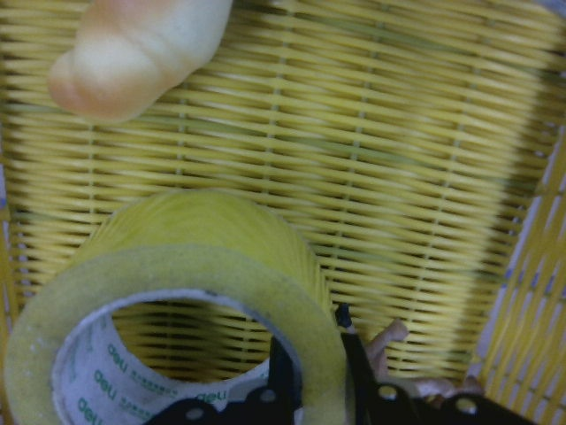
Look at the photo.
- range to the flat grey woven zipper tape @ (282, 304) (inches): No flat grey woven zipper tape visible
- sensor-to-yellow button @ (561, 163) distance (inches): Not in this picture
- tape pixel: (177, 266)
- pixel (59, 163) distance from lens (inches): 6.3
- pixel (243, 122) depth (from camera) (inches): 6.2
